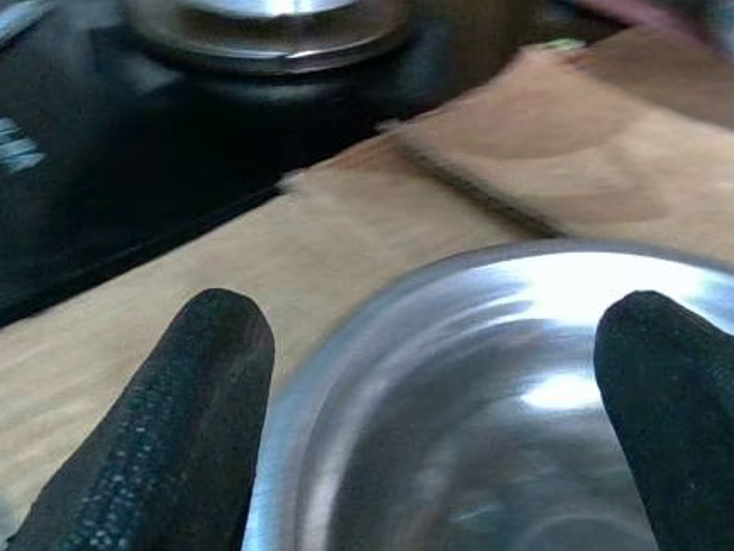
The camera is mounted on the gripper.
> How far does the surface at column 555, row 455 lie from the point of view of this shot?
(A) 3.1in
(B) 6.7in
(B) 6.7in
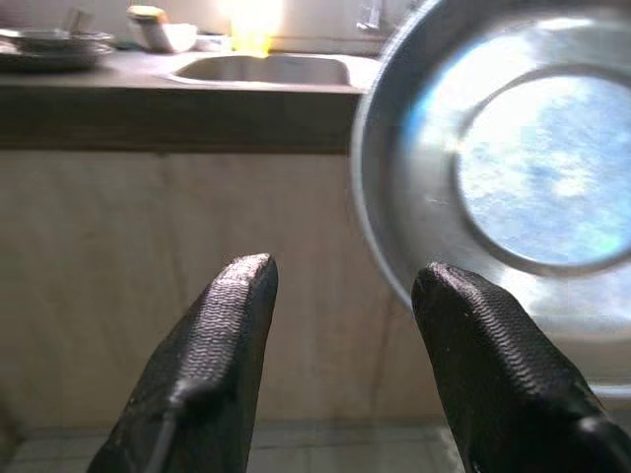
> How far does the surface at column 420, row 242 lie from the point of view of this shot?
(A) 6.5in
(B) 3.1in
(A) 6.5in
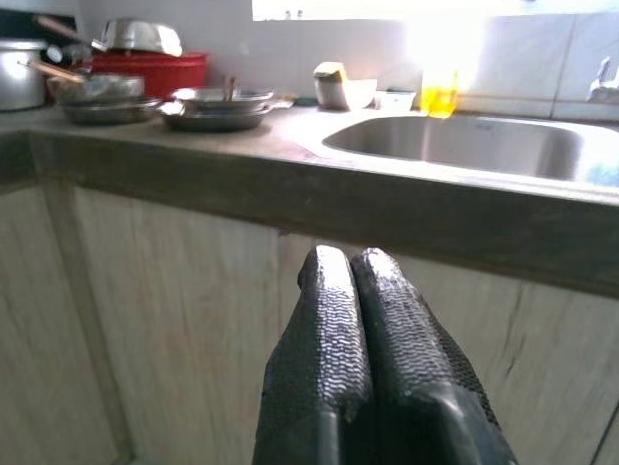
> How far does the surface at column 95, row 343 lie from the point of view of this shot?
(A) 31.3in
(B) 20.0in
(A) 31.3in
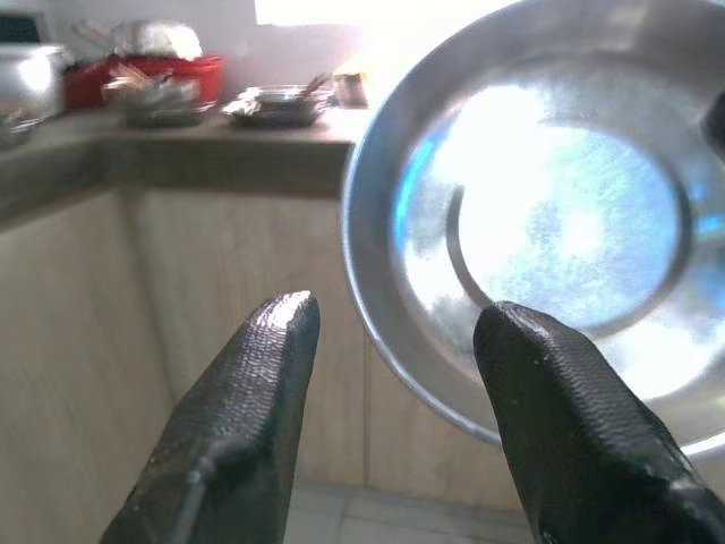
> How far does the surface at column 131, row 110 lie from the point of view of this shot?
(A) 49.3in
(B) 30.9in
(B) 30.9in
